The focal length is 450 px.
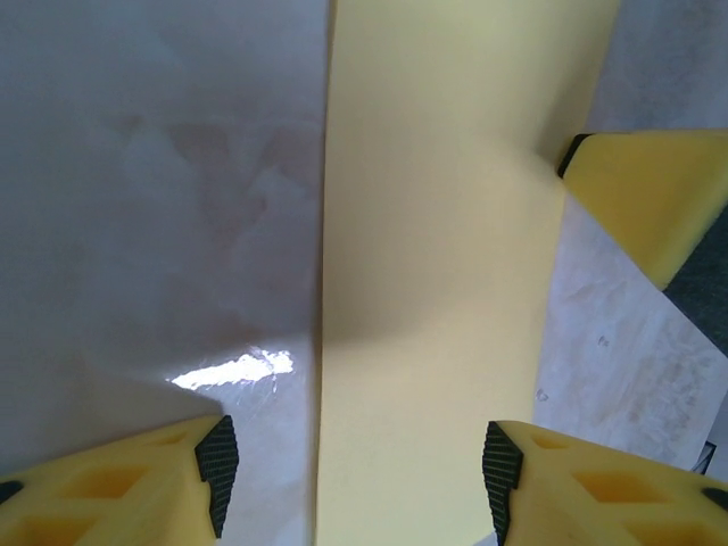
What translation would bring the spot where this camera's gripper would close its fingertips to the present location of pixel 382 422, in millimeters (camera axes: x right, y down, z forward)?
(7, 7, 33)

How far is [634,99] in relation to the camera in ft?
0.53

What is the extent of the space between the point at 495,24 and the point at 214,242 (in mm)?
85

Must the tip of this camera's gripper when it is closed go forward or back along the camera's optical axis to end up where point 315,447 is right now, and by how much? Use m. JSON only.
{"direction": "forward", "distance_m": 0.019}

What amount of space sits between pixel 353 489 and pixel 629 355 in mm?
197

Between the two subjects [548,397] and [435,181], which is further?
[548,397]

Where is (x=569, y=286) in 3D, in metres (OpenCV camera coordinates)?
(0.083, 0.004, 0.174)

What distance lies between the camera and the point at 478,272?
0.437 ft

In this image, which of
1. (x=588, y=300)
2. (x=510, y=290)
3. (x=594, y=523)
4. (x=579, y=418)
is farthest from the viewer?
(x=579, y=418)

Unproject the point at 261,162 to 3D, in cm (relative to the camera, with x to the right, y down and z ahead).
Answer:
(-1.7, -2.1, 8.1)

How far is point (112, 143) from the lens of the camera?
6.6cm

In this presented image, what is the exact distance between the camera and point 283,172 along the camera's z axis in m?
0.08

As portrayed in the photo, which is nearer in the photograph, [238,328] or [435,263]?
[238,328]

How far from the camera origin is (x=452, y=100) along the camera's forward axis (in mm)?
106

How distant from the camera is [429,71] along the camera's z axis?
0.10m

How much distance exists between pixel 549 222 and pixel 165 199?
124 millimetres

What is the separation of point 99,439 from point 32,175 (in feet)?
0.15

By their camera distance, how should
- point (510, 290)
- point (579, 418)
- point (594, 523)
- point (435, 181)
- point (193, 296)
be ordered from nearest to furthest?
point (594, 523)
point (193, 296)
point (435, 181)
point (510, 290)
point (579, 418)

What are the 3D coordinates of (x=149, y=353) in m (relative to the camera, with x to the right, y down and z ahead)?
(-0.037, 0.013, 0.079)

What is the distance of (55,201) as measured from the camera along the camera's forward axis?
63mm

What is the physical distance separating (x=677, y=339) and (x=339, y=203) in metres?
0.31

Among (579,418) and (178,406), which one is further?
(579,418)

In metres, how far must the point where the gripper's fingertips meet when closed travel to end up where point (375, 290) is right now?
0.04

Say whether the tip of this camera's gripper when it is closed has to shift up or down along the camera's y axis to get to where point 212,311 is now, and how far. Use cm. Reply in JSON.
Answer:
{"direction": "up", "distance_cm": 2.8}

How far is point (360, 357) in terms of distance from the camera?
11.2cm

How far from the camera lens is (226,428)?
0.09 metres

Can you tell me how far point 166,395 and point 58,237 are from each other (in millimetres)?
34
